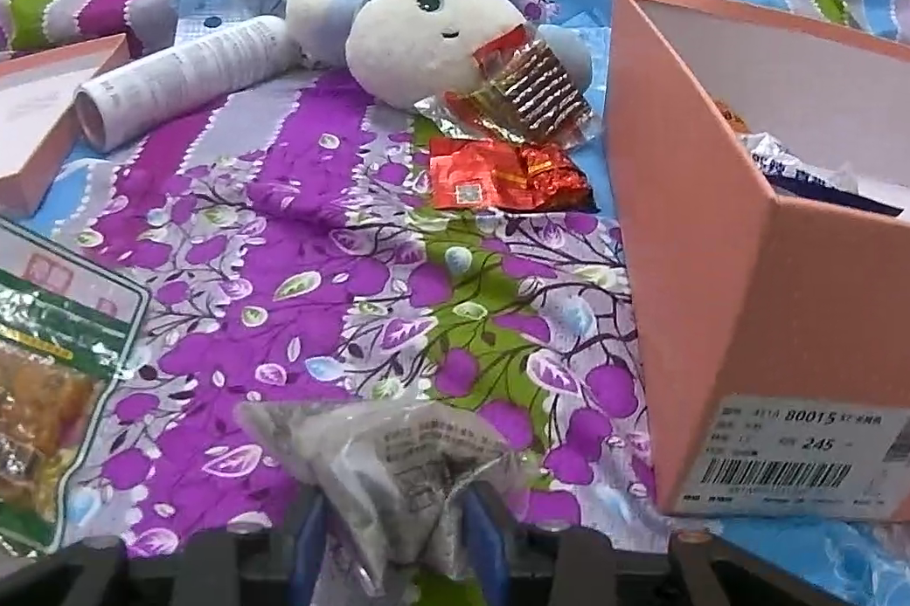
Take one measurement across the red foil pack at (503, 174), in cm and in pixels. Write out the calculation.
Physical size ≈ 9.4 cm
Opposite edges: (429, 172), (584, 177)
Apparent size = sqrt((584 - 429)^2 + (177 - 172)^2) = 155 px
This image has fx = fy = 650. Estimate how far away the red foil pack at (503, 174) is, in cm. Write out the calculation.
Distance from the camera = focal length * physical size / apparent size = 650 * 9.4 / 155 = 39.4 cm
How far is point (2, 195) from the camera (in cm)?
36.4
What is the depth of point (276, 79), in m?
0.535
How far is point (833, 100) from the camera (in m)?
0.379
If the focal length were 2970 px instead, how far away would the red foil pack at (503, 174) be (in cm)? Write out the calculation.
Distance from the camera = focal length * physical size / apparent size = 2970 * 9.4 / 155 = 180.1 cm
